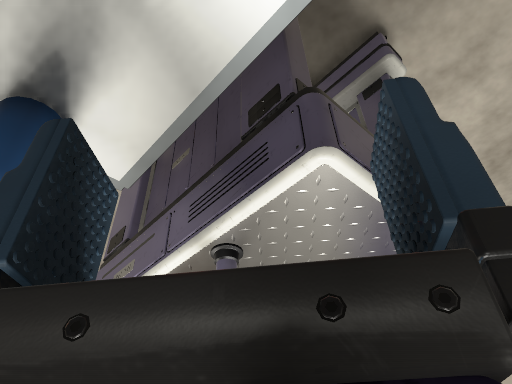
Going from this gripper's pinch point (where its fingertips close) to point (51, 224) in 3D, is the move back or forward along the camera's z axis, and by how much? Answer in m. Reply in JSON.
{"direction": "back", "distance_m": 0.028}

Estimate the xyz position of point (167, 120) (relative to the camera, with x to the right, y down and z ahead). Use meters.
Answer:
(-0.122, -0.099, 0.529)

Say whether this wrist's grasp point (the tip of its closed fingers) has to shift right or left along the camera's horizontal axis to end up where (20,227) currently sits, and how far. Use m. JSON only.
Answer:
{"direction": "left", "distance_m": 0.049}

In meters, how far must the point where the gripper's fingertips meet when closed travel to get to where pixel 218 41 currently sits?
0.354

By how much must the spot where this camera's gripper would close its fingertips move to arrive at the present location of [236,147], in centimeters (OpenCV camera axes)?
(-2.4, -5.7, 50.0)

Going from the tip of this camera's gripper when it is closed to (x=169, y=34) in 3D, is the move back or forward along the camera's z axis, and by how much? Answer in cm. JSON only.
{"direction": "forward", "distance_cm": 30.7}

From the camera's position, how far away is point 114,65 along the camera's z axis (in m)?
0.464

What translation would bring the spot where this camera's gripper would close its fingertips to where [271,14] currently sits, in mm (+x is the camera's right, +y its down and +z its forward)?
(25, -180, 292)

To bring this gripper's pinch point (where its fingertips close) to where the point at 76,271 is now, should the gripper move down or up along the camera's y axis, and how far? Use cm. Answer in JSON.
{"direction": "down", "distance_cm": 4.0}

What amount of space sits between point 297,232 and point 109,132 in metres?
0.307

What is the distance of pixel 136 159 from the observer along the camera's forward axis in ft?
1.916

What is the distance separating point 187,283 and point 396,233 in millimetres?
71

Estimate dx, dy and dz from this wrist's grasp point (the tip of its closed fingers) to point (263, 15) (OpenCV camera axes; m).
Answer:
(0.016, -0.179, 0.293)

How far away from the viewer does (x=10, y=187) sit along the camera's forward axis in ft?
0.329

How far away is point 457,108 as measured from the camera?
1.584 metres

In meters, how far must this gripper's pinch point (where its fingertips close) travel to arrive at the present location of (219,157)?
0.587

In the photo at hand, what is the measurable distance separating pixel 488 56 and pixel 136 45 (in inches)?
56.00

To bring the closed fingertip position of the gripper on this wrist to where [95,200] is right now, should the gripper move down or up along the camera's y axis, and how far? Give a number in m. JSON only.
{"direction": "down", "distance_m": 0.019}

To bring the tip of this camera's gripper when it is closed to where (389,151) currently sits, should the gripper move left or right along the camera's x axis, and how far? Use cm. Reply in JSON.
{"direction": "right", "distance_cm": 4.7}

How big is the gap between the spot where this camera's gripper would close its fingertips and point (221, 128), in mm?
647
